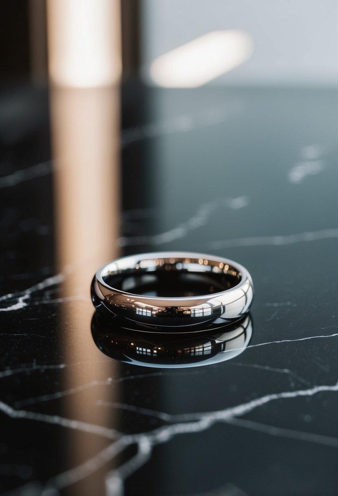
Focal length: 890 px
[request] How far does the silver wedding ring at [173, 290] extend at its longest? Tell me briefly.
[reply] About 2.1 cm.
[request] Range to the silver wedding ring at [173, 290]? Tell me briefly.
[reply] 11.9 cm from the camera.
